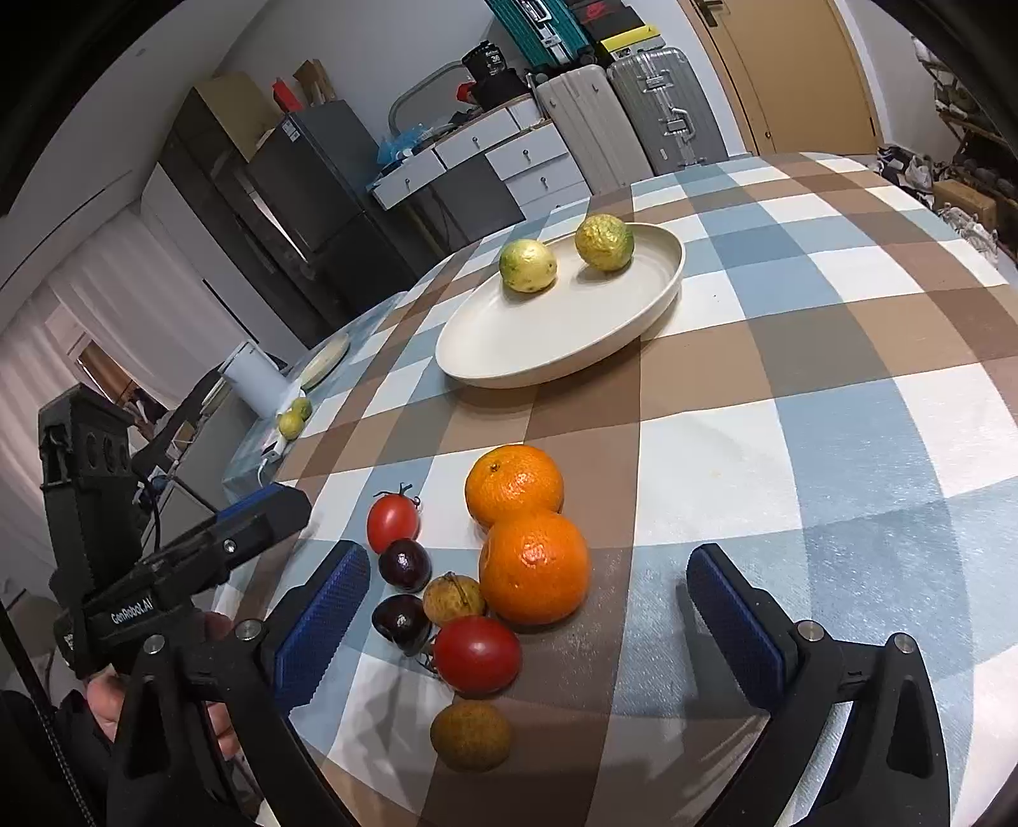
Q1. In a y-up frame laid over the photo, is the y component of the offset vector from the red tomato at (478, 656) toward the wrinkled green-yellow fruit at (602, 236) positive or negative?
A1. positive

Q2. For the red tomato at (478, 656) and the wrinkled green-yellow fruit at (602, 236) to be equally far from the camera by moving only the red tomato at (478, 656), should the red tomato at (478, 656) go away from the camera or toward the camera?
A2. away from the camera

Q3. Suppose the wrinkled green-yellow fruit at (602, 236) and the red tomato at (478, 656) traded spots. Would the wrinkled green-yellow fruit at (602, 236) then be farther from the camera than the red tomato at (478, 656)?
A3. no

